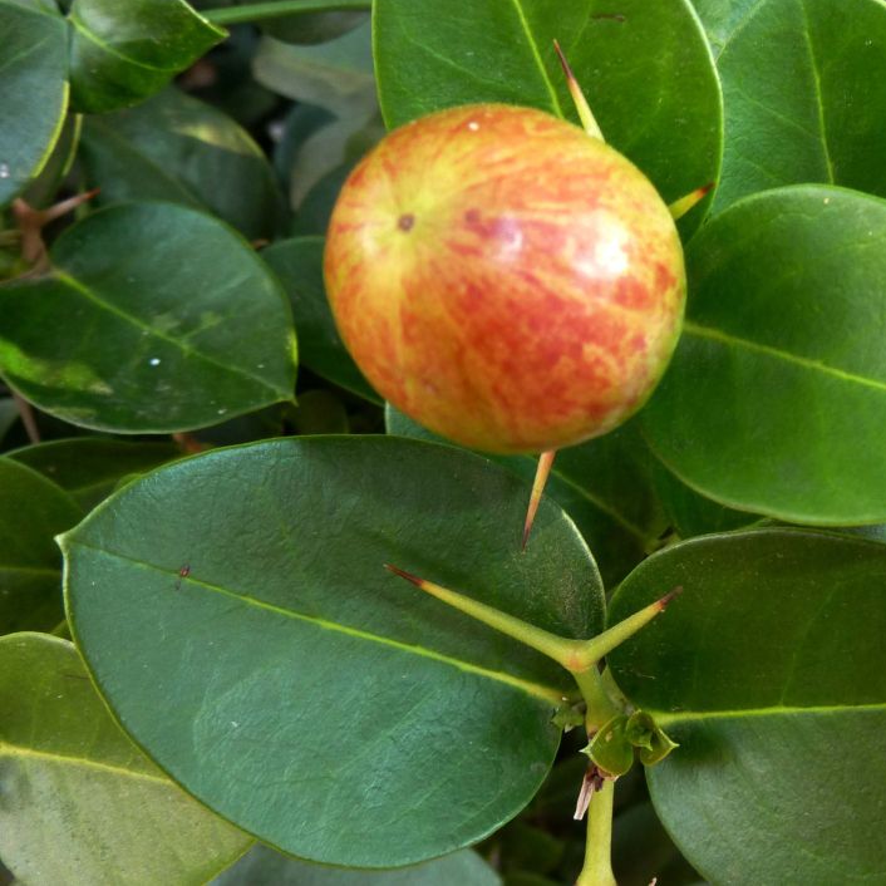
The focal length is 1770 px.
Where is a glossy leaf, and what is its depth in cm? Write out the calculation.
Location: (333, 640)
Opposite edges: (69, 569), (559, 700)
Size in pixels = sqrt((559 - 69)**2 + (700 - 569)**2) = 507 px
True size ~ 4.7 cm
Distance from the camera = focal length * true size / size in pixels = 1770 * 4.7 / 507 = 16.4 cm
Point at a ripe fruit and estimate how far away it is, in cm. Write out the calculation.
Location: (506, 277)
Opposite edges: (350, 175), (656, 378)
Size in pixels = sqrt((656 - 350)**2 + (378 - 175)**2) = 367 px
True size ~ 2.8 cm
Distance from the camera = focal length * true size / size in pixels = 1770 * 2.8 / 367 = 13.5 cm
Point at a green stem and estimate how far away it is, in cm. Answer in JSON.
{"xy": [286, 8], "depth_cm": 21.9}
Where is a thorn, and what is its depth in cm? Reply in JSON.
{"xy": [537, 491], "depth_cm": 15.4}
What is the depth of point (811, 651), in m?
0.162
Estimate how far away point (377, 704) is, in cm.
16.6
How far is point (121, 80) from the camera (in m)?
0.206
